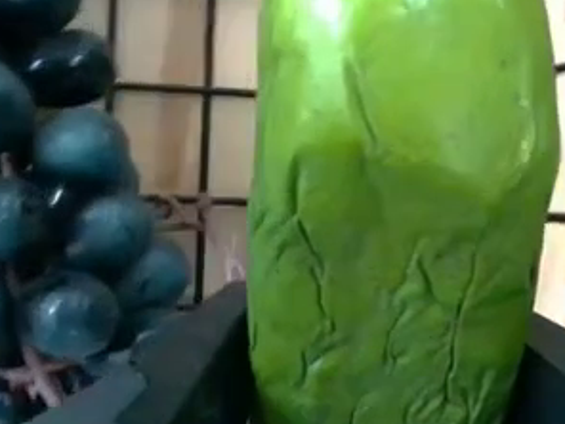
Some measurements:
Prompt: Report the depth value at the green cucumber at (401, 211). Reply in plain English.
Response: Looks like 68 millimeters.

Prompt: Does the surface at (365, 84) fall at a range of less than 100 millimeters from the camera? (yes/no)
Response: yes

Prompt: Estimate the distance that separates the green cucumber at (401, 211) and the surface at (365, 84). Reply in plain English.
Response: My estimate is 15 millimeters.

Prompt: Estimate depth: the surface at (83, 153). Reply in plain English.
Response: Around 140 millimeters.

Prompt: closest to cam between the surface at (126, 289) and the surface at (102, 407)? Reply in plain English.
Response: The surface at (102, 407) is nearer the lens.

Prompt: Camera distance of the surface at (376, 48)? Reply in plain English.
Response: 64 millimeters or so.

